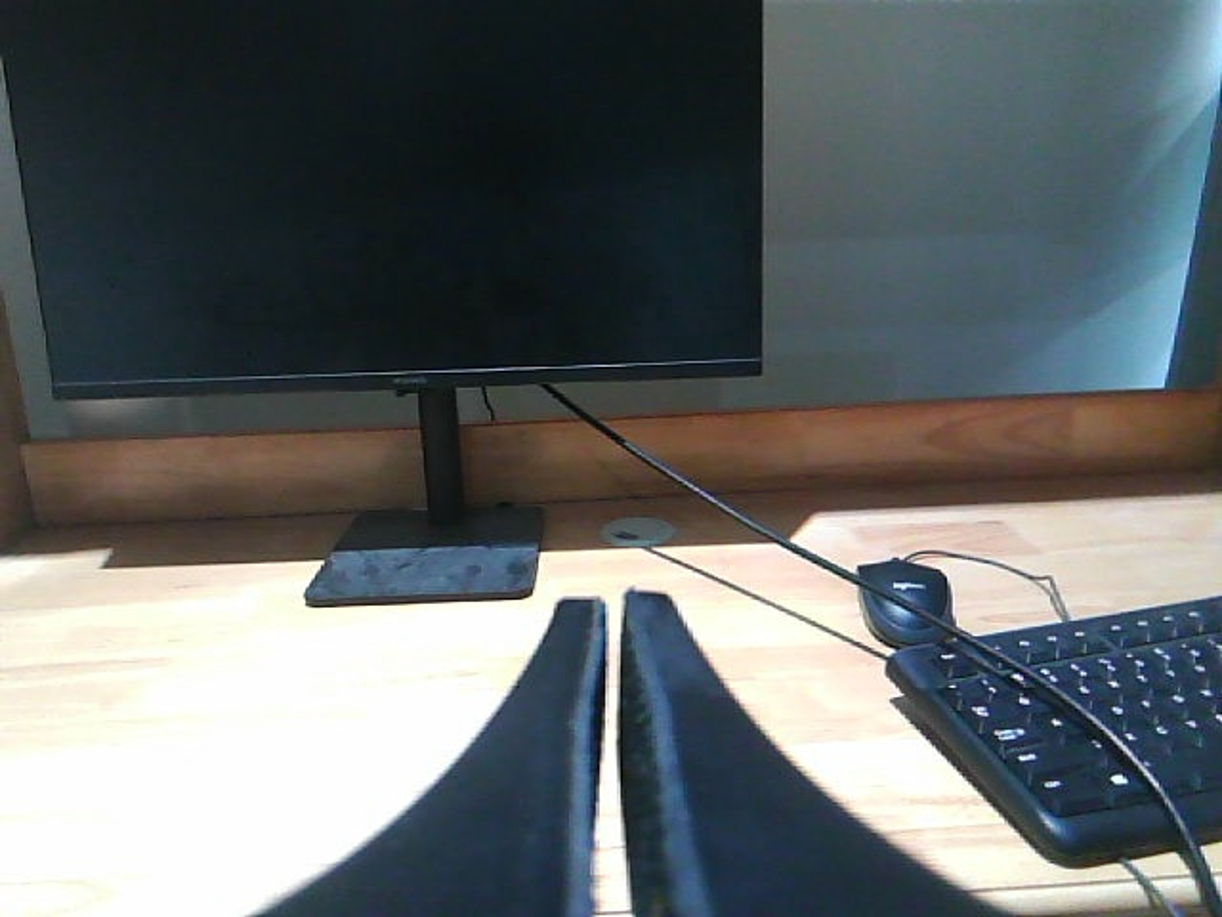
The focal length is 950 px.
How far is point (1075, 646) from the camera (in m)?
0.562
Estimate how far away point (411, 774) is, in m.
0.512
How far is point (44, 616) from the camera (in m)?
0.699
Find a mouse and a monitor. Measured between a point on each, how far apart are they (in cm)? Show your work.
Mouse: pixel (913, 593), depth ≈ 63.1 cm
Monitor: pixel (384, 191), depth ≈ 67.6 cm
Gap across the image ≈ 45.6 cm
Depth gap = 67.6 − 63.1 = 4.5 cm
Distance = √(gap across the image² + depth gap²) = √(45.6² + 4.5²) = 45.8 cm
